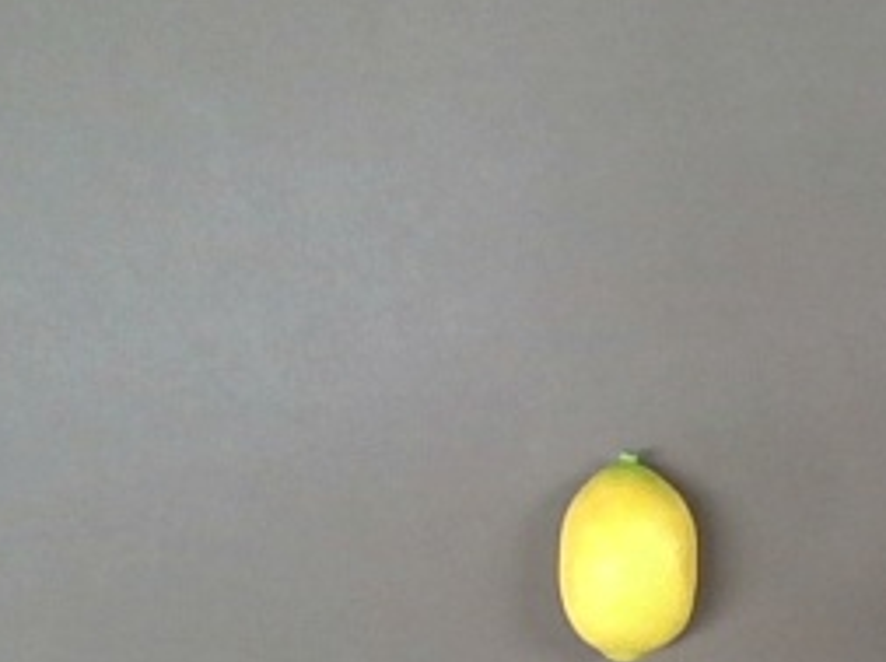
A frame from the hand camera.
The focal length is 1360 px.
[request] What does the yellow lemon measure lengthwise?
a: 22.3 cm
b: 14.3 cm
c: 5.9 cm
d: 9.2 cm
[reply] d: 9.2 cm
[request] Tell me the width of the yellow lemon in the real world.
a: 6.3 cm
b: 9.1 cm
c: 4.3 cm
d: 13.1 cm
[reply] a: 6.3 cm
